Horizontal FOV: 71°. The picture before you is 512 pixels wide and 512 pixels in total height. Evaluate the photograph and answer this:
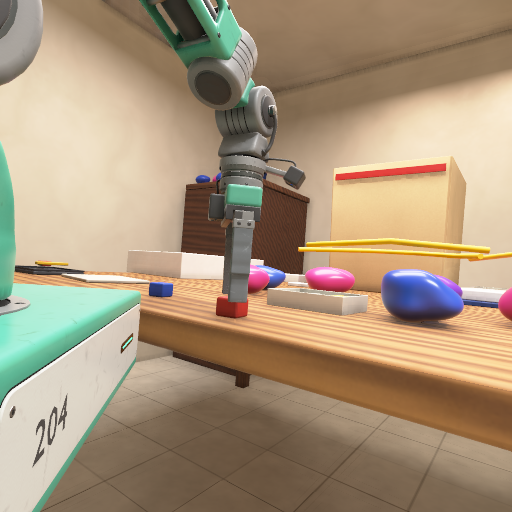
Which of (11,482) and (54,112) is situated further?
(54,112)

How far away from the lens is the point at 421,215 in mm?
1449

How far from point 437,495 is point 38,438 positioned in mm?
1669

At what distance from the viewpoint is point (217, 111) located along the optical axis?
1.705 ft

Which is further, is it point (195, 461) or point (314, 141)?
point (314, 141)

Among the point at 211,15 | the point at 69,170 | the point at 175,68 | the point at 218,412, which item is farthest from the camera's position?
the point at 175,68

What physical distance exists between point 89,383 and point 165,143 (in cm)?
298.2

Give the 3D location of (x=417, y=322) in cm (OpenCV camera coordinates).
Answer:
(27.6, 11.3, 61.3)

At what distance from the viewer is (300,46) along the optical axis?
280.5 centimetres

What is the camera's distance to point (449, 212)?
4.637ft

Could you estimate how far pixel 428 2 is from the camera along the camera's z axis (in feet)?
7.425

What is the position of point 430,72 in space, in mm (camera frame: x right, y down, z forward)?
(1324, -1392, 2727)

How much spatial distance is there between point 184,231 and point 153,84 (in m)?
1.178

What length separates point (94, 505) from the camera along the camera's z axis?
1.171m

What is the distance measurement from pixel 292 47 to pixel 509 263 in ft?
7.308

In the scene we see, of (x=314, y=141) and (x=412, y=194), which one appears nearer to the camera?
(x=412, y=194)

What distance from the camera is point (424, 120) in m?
2.730

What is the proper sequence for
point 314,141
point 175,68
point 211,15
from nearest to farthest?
point 211,15 → point 175,68 → point 314,141

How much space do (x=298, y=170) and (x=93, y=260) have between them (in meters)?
2.307

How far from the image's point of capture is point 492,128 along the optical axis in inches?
97.13

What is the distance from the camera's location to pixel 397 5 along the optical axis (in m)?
2.307

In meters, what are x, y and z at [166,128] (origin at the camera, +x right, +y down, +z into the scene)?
(-0.733, -1.045, 2.946)

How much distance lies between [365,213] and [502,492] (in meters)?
1.230
